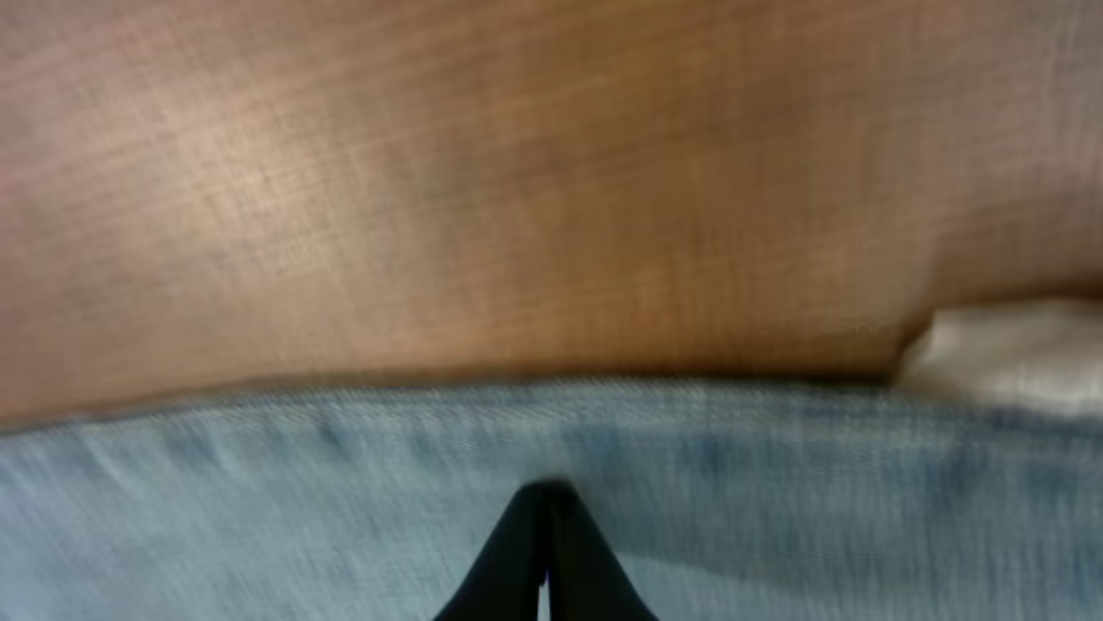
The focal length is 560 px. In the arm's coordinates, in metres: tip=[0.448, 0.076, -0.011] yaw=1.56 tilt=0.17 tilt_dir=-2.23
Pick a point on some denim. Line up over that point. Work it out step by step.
Denim: pixel (261, 502)
Going straight down, the gripper lands at: (546, 505)
Gap right in the image ≈ -0.056 m
Gap up in the image ≈ -0.007 m
Image right, in the arm's axes = (cos(yaw), sin(yaw)) = (cos(1.56), sin(1.56)) = (0.011, 1.000)
Image up, in the arm's axes = (-sin(yaw), cos(yaw)) = (-1.000, 0.011)
Move = gap right × image right + gap up × image up = -0.056 × (0.011, 1.000) + (-0.007) × (-1.000, 0.011) = (0.006, -0.056) m
New position = tip + move = (0.448, 0.076) + (0.006, -0.056) = (0.454, 0.020) m
Distance to move = √(0.006² + (-0.056)²) = 0.056 m
Already lined up (within 0.02 m)? 0.056 ≥ 0.02, so no
